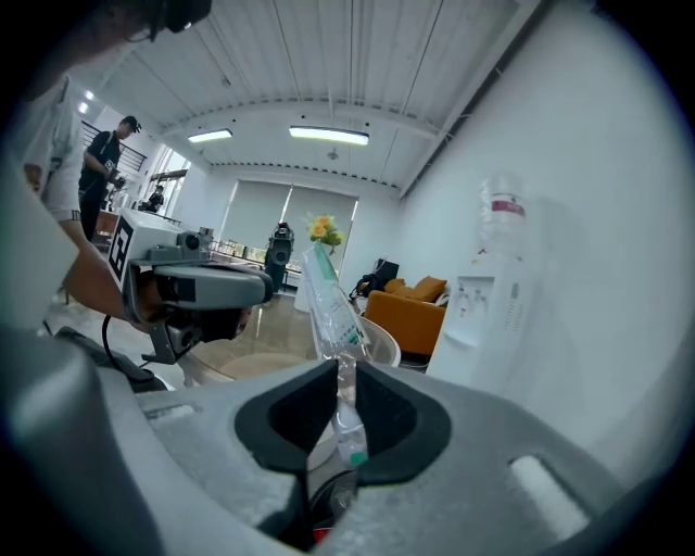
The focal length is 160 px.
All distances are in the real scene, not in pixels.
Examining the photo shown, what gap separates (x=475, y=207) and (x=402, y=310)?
109.3 cm

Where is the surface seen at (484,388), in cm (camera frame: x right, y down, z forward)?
(60.2, 48.9, 51.8)

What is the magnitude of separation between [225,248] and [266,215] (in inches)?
57.35

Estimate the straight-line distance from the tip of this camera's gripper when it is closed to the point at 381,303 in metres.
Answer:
1.14

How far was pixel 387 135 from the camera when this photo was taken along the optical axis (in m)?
2.12

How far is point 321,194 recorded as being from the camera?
153.42 inches

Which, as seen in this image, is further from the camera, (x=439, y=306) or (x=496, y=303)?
(x=439, y=306)

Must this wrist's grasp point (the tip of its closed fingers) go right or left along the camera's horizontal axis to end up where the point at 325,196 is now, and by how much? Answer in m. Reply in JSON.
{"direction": "left", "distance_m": 0.604}

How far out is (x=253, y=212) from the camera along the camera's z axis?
12.524ft

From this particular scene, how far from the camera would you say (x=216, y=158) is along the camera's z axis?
124.87 inches

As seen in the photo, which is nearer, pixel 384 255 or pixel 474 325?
pixel 474 325

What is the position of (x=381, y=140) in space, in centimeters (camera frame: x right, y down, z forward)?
(55.5, -235.1, 228.4)

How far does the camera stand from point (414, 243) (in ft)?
8.27

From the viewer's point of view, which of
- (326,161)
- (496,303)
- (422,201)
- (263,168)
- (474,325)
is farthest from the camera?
(263,168)

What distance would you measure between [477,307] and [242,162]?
559.2cm

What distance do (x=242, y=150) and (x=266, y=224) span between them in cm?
197.0

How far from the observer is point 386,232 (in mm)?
3793

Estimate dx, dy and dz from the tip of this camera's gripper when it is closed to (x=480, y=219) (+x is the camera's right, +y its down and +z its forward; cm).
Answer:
(71.9, -37.0, 61.5)

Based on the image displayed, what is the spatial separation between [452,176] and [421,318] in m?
1.74

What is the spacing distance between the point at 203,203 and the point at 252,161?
1930 millimetres

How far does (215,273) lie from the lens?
0.11 metres

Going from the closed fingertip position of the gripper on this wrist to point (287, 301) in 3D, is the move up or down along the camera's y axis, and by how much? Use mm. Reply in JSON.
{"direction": "down", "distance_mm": 44}

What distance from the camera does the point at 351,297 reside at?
2.49 metres

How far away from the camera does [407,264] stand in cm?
260.8

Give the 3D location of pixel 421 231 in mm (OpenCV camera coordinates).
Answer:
(1100, -702, 2310)

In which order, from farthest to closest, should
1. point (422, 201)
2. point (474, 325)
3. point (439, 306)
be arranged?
point (422, 201) → point (439, 306) → point (474, 325)

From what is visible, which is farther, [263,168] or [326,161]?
[263,168]
